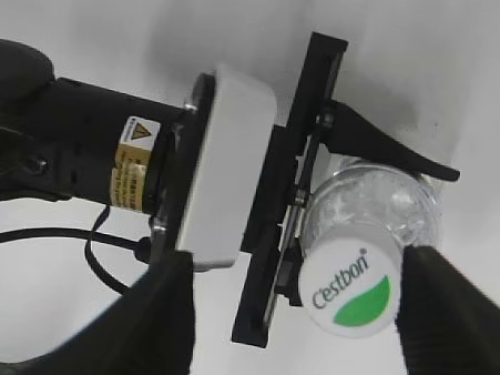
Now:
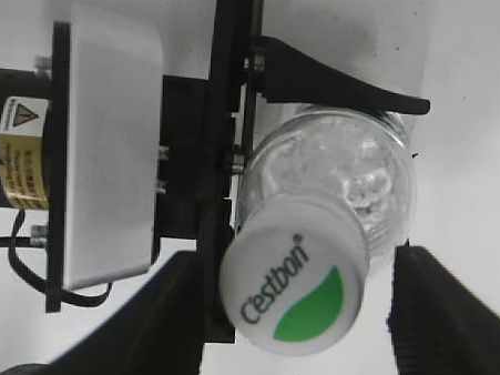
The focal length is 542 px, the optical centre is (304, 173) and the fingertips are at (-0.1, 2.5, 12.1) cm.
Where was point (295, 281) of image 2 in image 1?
[356, 281]
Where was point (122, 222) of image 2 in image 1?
[222, 225]
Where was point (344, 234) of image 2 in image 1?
[394, 255]
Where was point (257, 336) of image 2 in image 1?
[321, 319]
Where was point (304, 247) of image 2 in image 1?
[366, 259]
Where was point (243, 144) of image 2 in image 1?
[303, 182]
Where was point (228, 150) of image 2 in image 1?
[293, 185]
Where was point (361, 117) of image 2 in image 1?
[404, 174]
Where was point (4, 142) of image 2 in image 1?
[122, 150]
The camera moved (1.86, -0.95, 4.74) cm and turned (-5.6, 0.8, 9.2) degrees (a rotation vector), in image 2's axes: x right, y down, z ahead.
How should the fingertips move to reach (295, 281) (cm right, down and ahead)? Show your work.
In image 1: (356, 281)
Lens distortion: small
Without the rotation = (356, 281) rotated by (5.6, -0.8, -9.2) degrees = (360, 218)
Shift in x = 360 − 295 = 65 px
Pixels from centre = 360 − 304 = 56 px
Depth = (focal length × move right − pixels from centre × move ahead) ÷ shift = (542 × 1.86 − 56 × 4.74) ÷ 65 = (1008.12 − 265.44) ÷ 65 = 742.68 ÷ 65 = 11.4 cm
Right of the camera = (x − centre x) × depth ÷ focal length = (295 − 304) × 11.4 ÷ 542 = -0.2 cm
Down from the camera = (y − centre y) × depth ÷ focal length = (281 − 173) × 11.4 ÷ 542 = 2.3 cm
Offset = (right, down, depth) − fingertips = (-0.2, 2.3, 11.4) − (-0.1, 2.5, 12.1) = (-0.1, -0.2, -0.7) cm
Is that point where the fingertips would close? yes
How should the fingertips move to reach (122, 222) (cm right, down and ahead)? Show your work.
In image 1: (222, 225)
Lens distortion: small
Without the rotation = (222, 225) rotated by (5.6, -0.8, -9.2) degrees = (220, 185)
Shift in x = 220 − 122 = 98 px
Pixels from centre = 220 − 304 = -84 px
Depth = (focal length × move right − pixels from centre × move ahead) ÷ shift = (542 × 1.86 − (-84) × 4.74) ÷ 98 = (1008.12 − (-398.16)) ÷ 98 = 1406.28 ÷ 98 = 14.3 cm
Right of the camera = (x − centre x) × depth ÷ focal length = (122 − 304) × 14.3 ÷ 542 = -4.8 cm
Down from the camera = (y − centre y) × depth ÷ focal length = (222 − 173) × 14.3 ÷ 542 = 1.3 cm
Offset = (right, down, depth) − fingertips = (-4.8, 1.3, 14.3) − (-0.1, 2.5, 12.1) = (-4.7, -1.2, 2.2) cm
Is that point where the fingertips would close? no
